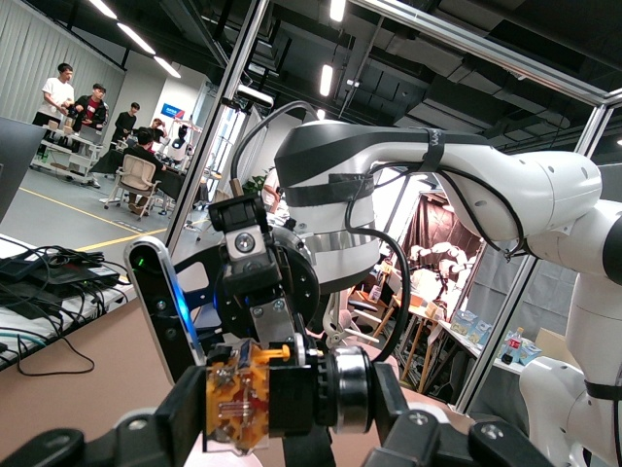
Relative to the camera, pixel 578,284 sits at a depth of 23.6 inches.
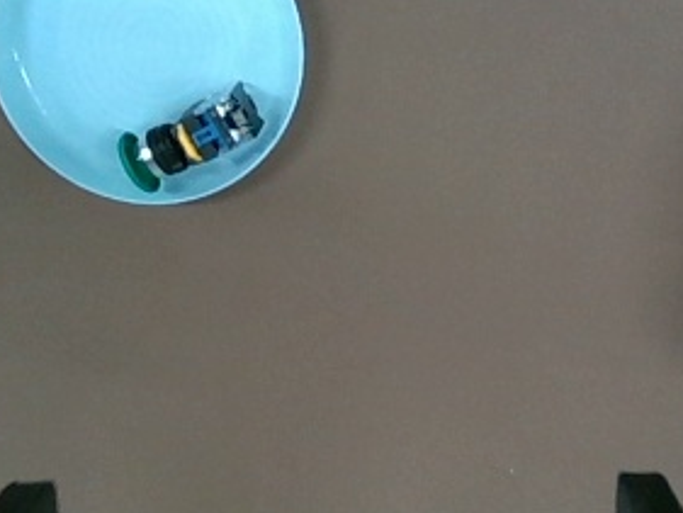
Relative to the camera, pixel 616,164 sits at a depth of 21.7 inches.
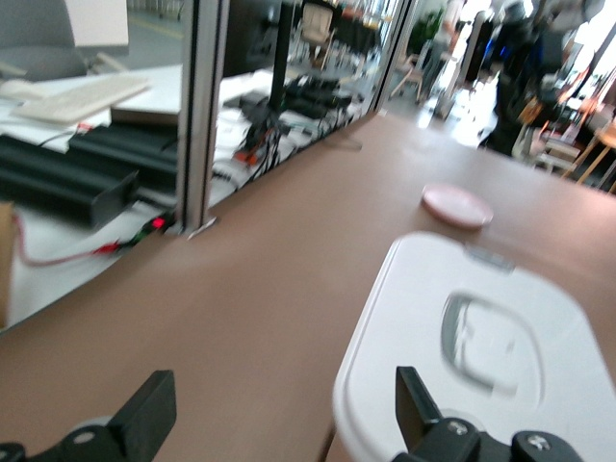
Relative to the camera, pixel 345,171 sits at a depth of 39.6 inches.
